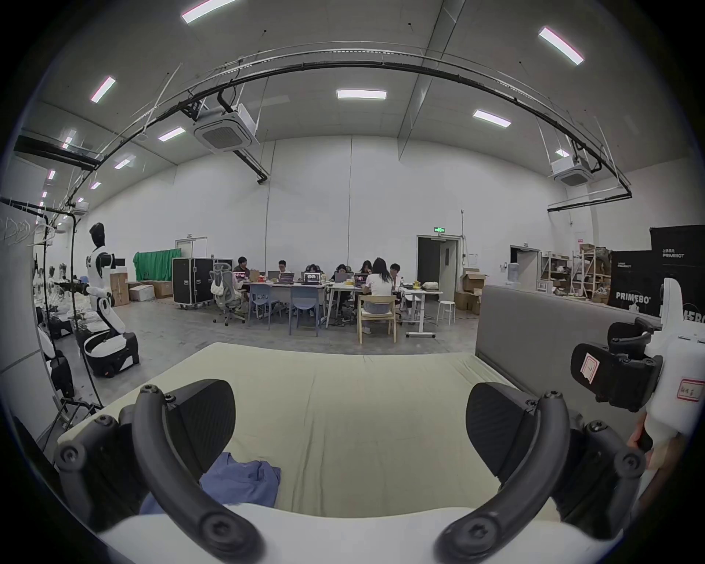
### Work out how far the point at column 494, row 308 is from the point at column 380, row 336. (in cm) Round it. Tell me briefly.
231cm or so.

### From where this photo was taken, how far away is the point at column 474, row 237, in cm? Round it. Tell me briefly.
600cm from the camera.

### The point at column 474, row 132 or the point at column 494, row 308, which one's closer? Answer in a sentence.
I'd say the point at column 494, row 308.

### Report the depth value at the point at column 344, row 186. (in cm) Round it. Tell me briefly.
About 589cm.

